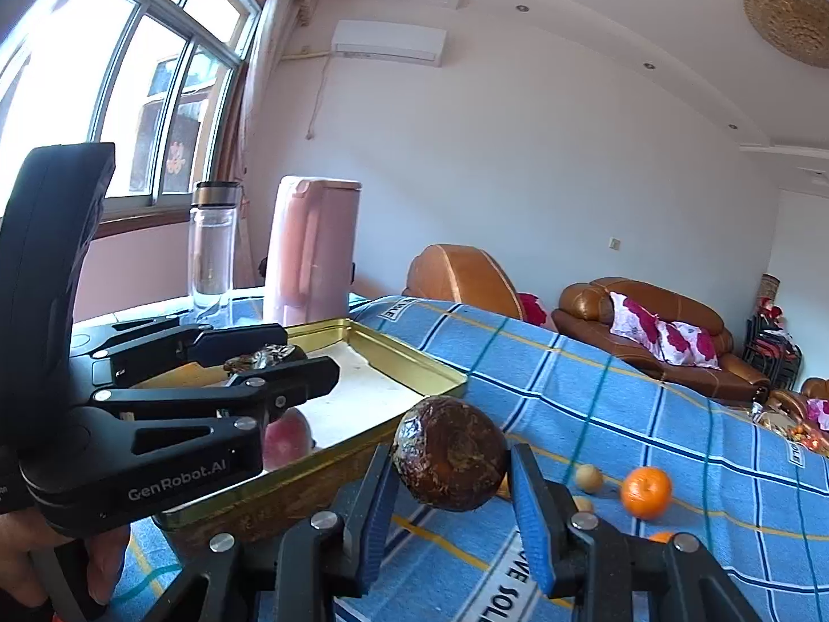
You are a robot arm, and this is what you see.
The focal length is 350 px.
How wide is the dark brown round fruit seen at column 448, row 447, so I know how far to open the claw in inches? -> 1.4 inches
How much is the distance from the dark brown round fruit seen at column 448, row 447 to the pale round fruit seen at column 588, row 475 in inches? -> The distance is about 8.6 inches.
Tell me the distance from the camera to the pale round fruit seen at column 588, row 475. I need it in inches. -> Looks like 10.8 inches.
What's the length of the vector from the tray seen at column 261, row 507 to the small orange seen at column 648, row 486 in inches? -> The distance is about 11.0 inches.
